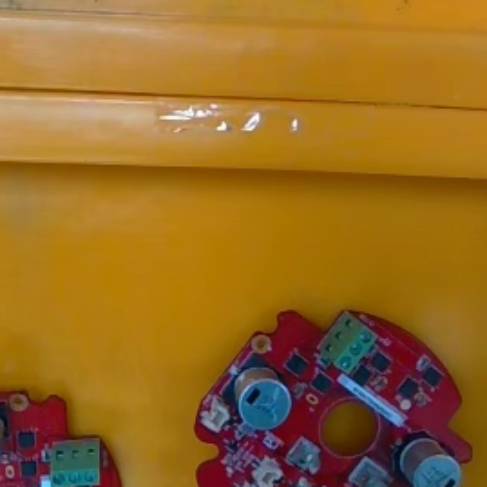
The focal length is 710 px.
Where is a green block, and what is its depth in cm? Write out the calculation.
Position in the image: (71, 460)
Endpoints: (52, 465), (100, 461)
Size in the image = √((100 − 52)² + (465 − 461)²) = 48 px
True size ≈ 1.6 cm
Distance from the camera = focal length × true size / size in the image = 710 × 1.6 / 48 = 23.7 cm
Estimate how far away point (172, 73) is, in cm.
15.1
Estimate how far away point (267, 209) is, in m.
0.224
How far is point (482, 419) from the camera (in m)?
0.247
